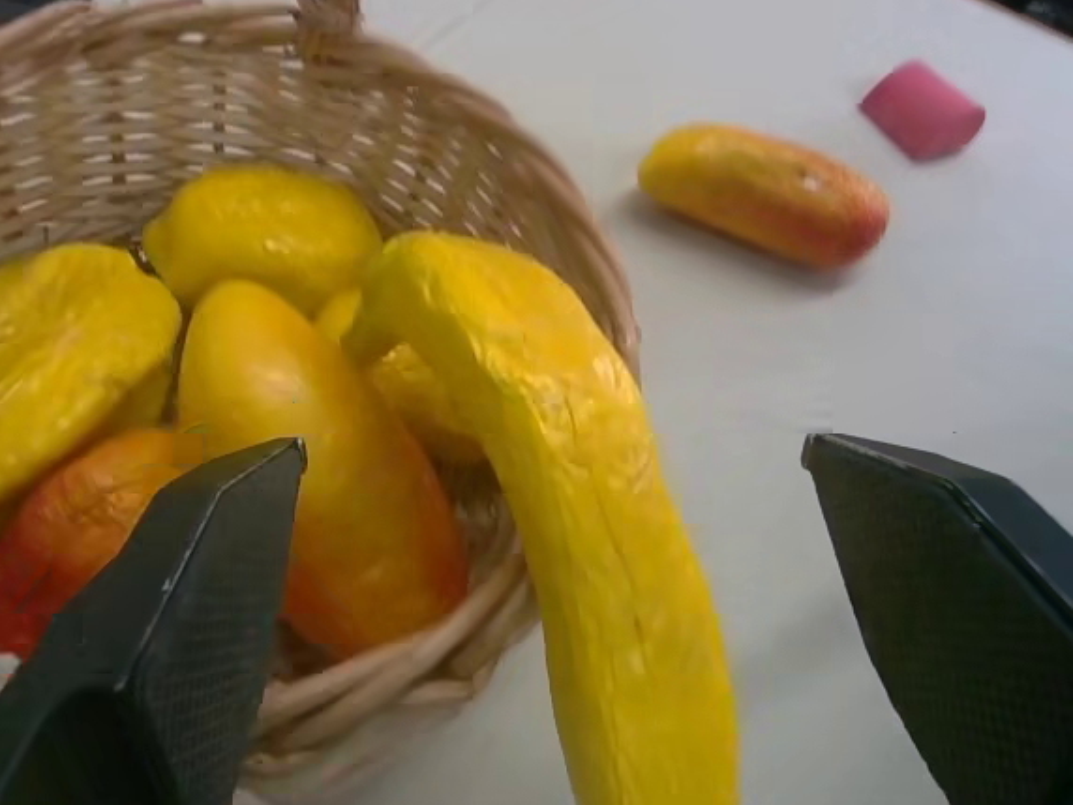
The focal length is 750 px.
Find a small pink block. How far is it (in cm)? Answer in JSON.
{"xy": [923, 109], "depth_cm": 43.0}
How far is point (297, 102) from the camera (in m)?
0.247
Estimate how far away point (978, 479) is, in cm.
7.4
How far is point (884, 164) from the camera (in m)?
0.430
